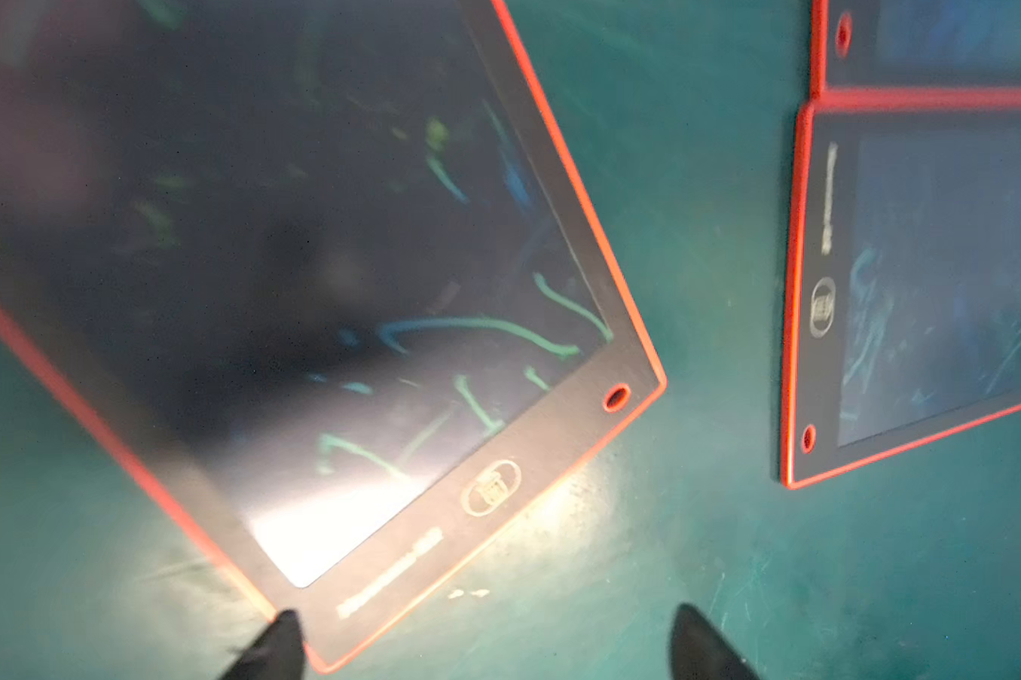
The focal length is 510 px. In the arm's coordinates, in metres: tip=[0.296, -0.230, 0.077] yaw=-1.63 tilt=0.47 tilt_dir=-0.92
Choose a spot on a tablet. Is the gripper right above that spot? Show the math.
Tablet: at (166, 76)
Going straight down, the gripper lands at: (412, 463)
Offset right in the image ≈ -0.055 m
Offset up in the image ≈ 0.099 m
Image right, in the arm's axes = (cos(yaw), sin(yaw)) = (cos(-1.63), sin(-1.63)) = (-0.059, -0.998)
Image up, in the arm's axes = (-sin(yaw), cos(yaw)) = (0.998, -0.059)
Move = offset right × image right + offset up × image up = -0.055 × (-0.059, -0.998) + 0.099 × (0.998, -0.059) = (0.102, 0.049) m
Target = tip + move = (0.296, -0.230) + (0.102, 0.049) = (0.398, -0.181) m
Length of the move = √(0.102² + 0.049²) = 0.113 m
Lined up (within 0.02 m)? 0.113 ≥ 0.02, so no
